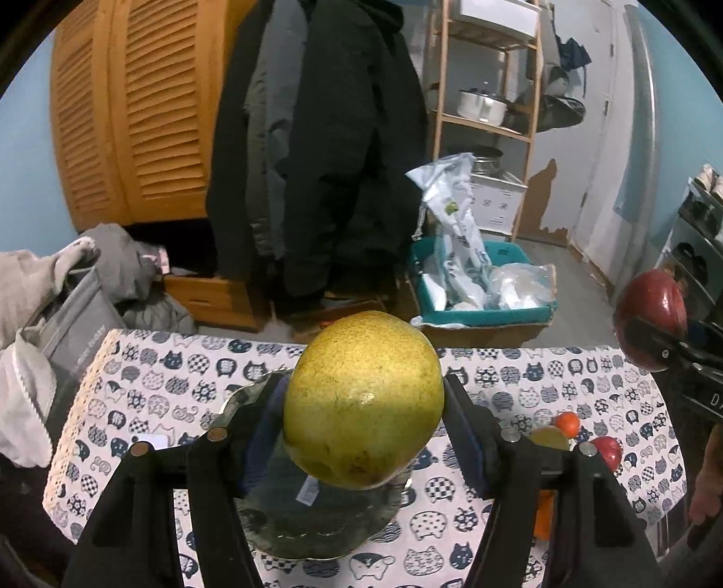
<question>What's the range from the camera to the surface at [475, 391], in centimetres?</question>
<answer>38.5 centimeters</answer>
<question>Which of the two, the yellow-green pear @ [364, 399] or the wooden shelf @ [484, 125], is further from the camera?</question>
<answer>The wooden shelf</answer>
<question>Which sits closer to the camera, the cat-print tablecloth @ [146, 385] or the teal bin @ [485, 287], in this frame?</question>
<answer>The cat-print tablecloth</answer>
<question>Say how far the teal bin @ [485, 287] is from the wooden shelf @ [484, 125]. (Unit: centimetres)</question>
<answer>45.1 centimeters</answer>
